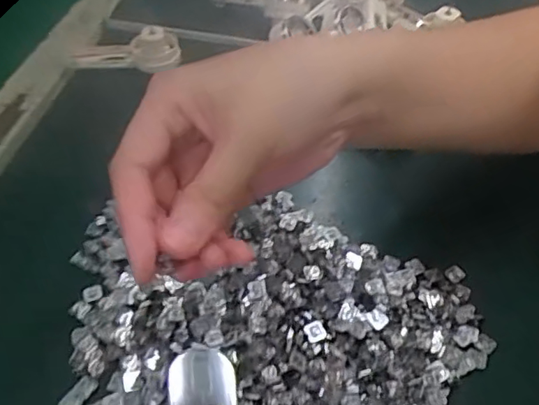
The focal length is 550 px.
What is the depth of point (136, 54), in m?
0.448
